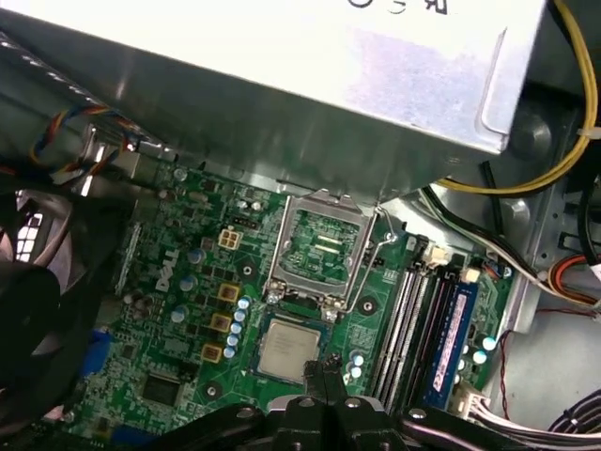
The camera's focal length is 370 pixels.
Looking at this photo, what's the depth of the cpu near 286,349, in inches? Around 8.5 inches.
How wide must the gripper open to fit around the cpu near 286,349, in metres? Around 0.034 metres.
